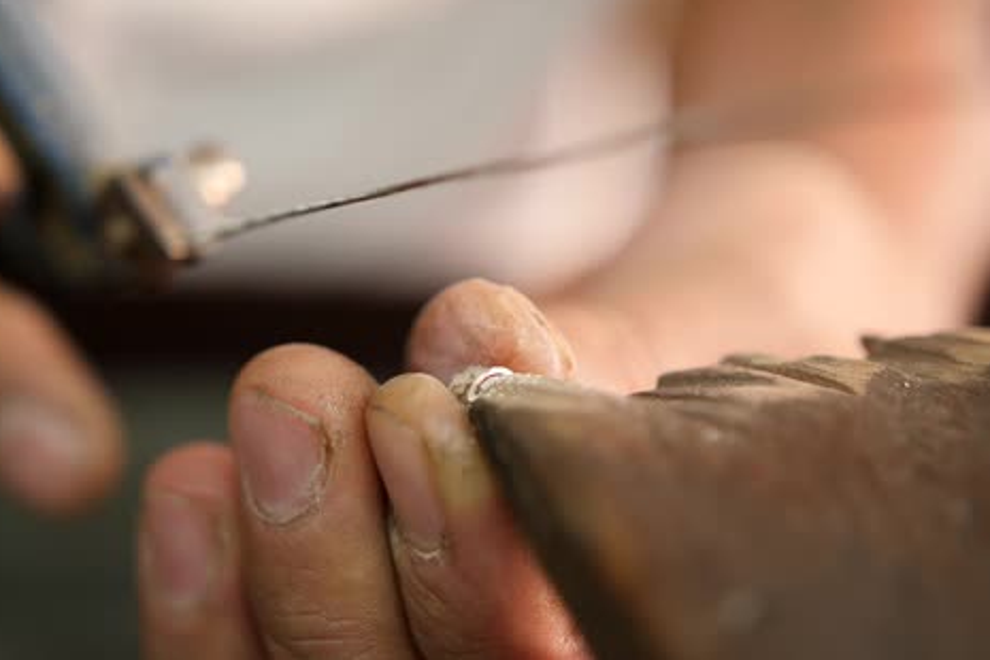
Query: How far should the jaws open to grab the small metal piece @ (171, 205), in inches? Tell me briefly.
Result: The span of the small metal piece @ (171, 205) from edge to edge is 0.4 in.
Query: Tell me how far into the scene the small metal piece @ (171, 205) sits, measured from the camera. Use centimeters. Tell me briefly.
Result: In camera coordinates, the small metal piece @ (171, 205) has a depth of 19.8 cm.
